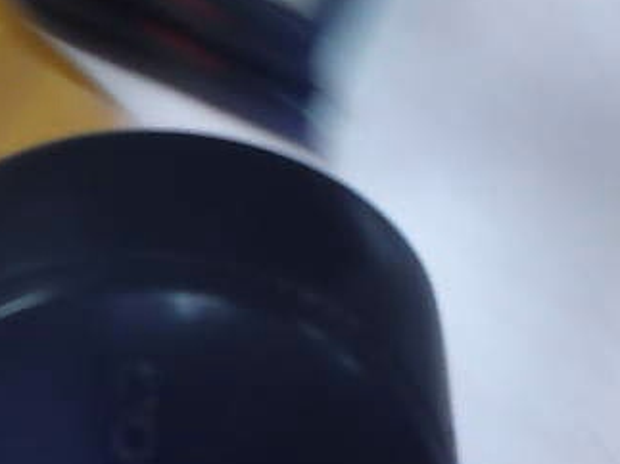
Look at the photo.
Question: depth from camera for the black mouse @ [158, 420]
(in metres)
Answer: 0.072 m.

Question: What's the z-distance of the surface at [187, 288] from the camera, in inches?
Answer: 2.8 in.

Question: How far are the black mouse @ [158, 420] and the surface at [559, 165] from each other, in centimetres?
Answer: 27.1 cm.

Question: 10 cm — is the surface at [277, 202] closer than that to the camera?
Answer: Yes.

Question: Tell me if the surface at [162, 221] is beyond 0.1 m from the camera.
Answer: No.

